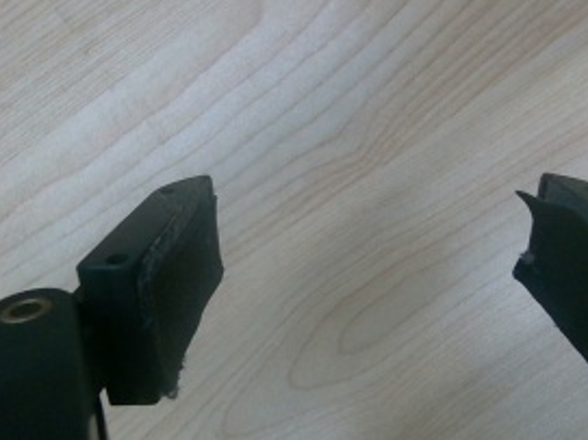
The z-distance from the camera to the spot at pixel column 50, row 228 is 18.7cm.
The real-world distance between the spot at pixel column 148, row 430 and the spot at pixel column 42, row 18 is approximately 16.2cm.
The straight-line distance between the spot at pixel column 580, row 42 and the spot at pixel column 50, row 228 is 20.8cm.
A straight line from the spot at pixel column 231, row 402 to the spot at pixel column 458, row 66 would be 14.7cm long.
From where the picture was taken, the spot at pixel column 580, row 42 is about 16.1cm away.
